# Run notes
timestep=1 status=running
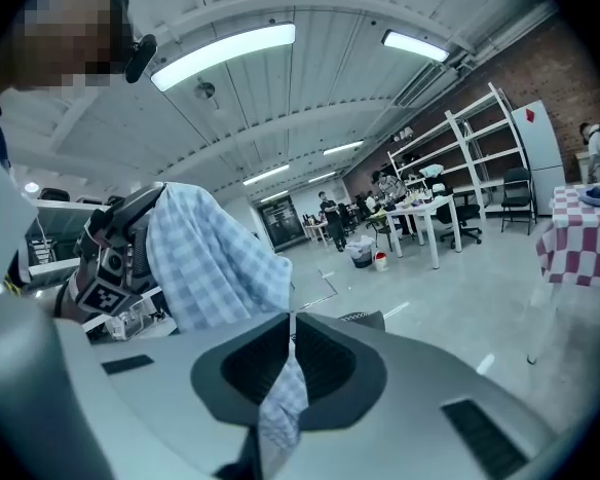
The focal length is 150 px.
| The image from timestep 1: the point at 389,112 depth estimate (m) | 2.8 |
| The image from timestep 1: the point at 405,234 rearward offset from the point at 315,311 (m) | 1.2 |
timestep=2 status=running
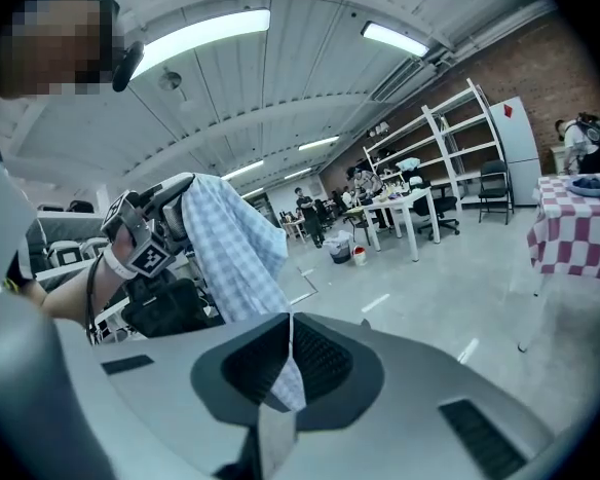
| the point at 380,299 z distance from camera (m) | 1.4 |
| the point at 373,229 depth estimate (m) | 2.3 |
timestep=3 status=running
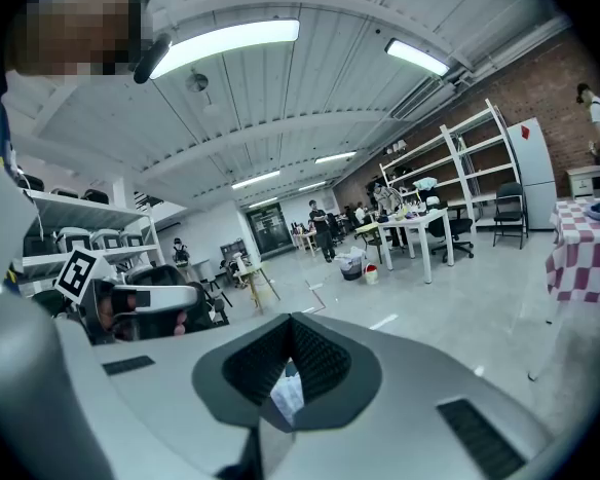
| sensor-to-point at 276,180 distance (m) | 4.7 |
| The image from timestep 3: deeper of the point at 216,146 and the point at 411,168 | point at 411,168 |
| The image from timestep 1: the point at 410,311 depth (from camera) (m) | 1.2 |
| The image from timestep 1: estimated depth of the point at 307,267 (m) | 3.7 |
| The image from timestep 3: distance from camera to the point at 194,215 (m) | 4.3 |
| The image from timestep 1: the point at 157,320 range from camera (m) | 1.4 |
